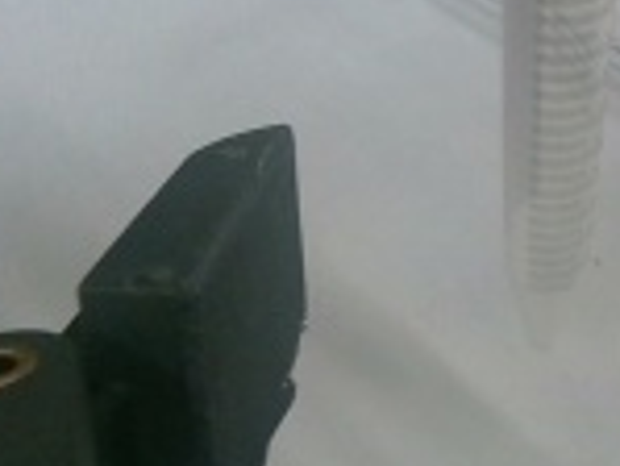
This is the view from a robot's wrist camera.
In the depth comparison of pixel (255, 430) and pixel (426, 438), the closer one is pixel (255, 430).
In the depth comparison of pixel (597, 339) and pixel (588, 22), the closer one is pixel (588, 22).
In the depth comparison of pixel (455, 289) and pixel (567, 135), the closer one is pixel (567, 135).
